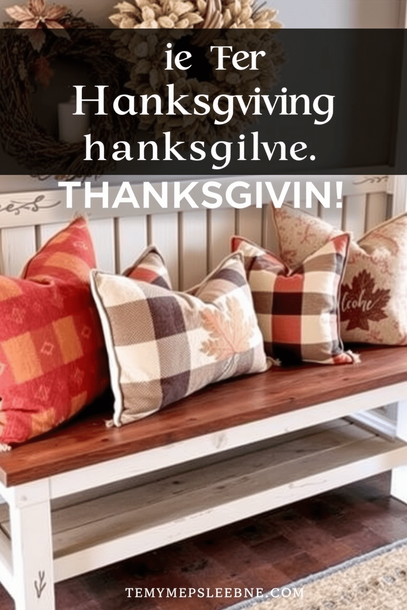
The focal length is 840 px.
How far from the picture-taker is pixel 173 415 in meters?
2.03

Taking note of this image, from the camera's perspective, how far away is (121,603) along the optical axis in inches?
84.0

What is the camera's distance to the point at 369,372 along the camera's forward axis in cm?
232

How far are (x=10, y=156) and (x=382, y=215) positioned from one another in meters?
1.34

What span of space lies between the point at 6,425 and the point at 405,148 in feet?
5.55

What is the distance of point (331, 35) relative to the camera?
8.70ft

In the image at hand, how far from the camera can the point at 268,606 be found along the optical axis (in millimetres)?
2100

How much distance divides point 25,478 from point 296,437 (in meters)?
1.06

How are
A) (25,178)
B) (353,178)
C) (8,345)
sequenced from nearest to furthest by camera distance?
(8,345)
(25,178)
(353,178)

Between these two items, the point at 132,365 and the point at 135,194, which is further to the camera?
the point at 135,194

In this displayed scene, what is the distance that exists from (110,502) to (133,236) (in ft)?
2.44

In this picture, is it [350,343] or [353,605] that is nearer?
[353,605]

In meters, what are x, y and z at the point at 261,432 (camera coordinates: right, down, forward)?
(0.15, 0.32, 2.10)

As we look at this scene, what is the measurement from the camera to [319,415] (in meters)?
2.21

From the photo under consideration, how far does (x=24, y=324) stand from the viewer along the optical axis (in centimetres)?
184

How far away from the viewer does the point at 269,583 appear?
7.25 ft

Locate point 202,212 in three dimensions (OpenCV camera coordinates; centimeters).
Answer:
(0, -28, 253)

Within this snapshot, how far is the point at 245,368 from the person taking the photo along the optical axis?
7.30 feet

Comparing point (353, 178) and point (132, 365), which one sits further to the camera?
point (353, 178)

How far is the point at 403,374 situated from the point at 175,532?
759 mm

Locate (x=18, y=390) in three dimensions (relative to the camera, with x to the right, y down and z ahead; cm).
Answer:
(-40, 18, 183)

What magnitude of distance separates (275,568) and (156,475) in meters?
0.41

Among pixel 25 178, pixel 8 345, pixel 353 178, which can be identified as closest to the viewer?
pixel 8 345
